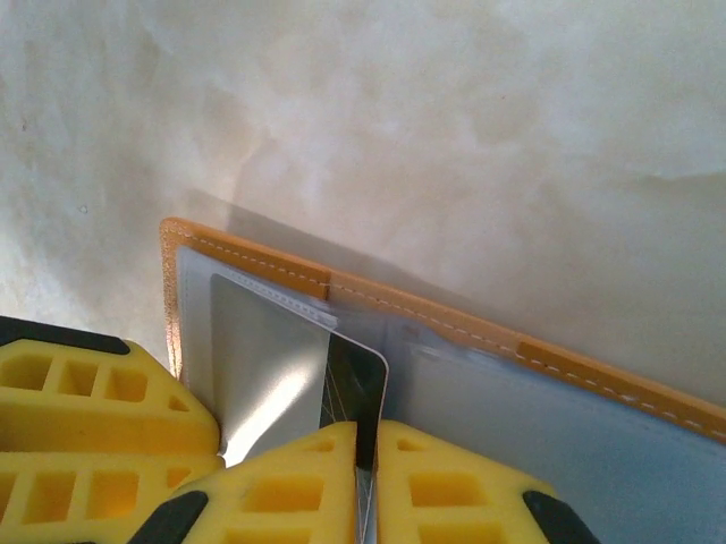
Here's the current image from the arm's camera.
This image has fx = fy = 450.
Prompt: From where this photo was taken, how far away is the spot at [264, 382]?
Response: 113 mm

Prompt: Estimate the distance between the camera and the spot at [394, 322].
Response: 96 mm

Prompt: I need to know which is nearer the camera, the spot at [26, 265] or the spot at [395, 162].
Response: the spot at [395, 162]

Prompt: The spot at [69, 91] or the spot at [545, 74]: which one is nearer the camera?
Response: the spot at [545, 74]

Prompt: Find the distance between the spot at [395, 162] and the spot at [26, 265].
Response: 209 mm

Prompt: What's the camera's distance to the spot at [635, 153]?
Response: 71 mm

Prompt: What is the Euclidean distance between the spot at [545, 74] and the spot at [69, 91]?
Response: 173 mm

